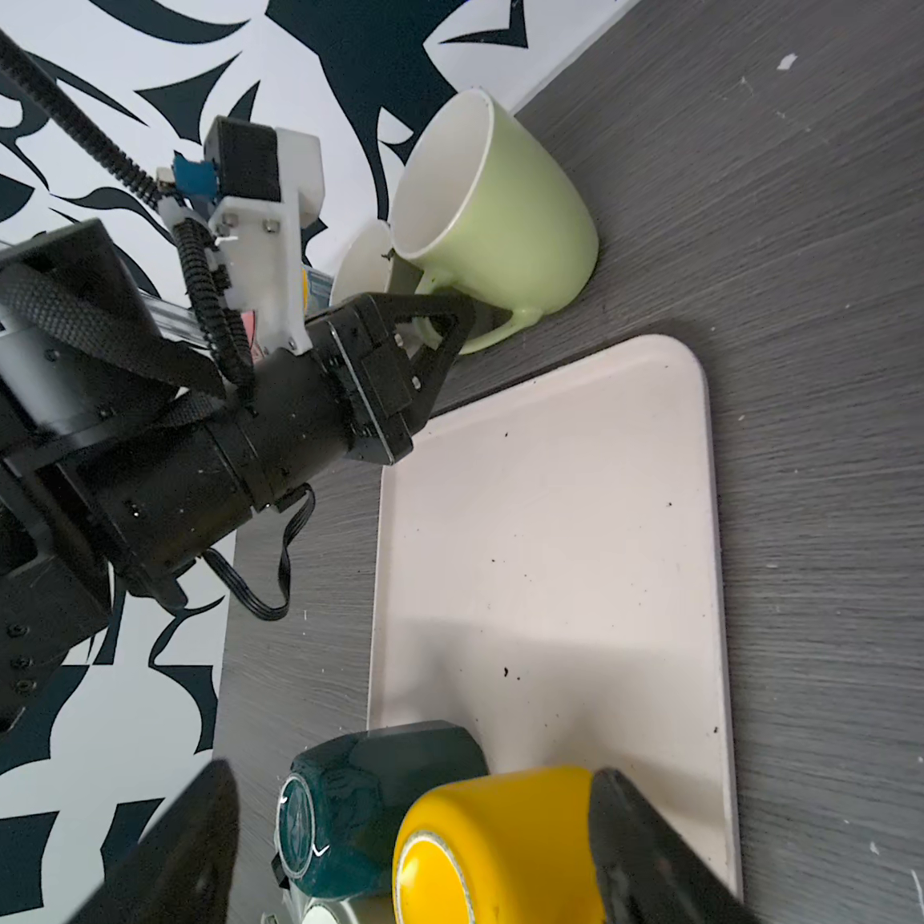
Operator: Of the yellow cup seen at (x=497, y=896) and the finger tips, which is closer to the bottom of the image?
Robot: the yellow cup seen at (x=497, y=896)
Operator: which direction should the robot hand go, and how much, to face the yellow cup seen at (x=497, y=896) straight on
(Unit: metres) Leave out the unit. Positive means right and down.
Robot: 0.029, 0.130
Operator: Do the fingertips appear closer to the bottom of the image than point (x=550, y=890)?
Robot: no
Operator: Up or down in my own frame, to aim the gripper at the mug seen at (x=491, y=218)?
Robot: up
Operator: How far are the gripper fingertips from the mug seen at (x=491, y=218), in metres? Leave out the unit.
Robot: 0.249
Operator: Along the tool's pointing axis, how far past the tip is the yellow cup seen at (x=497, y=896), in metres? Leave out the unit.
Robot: 0.054
